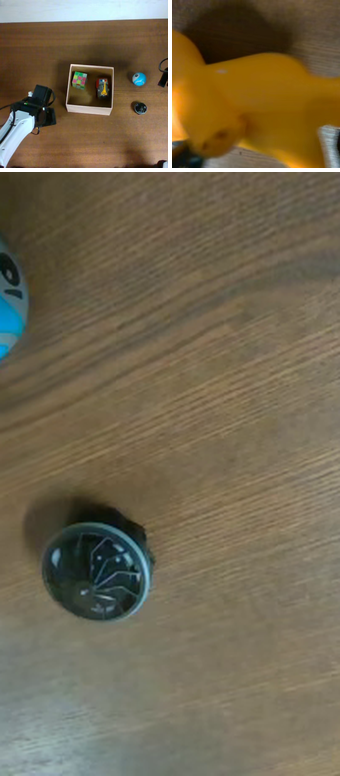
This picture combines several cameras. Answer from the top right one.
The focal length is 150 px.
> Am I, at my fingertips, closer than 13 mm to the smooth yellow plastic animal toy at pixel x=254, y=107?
No
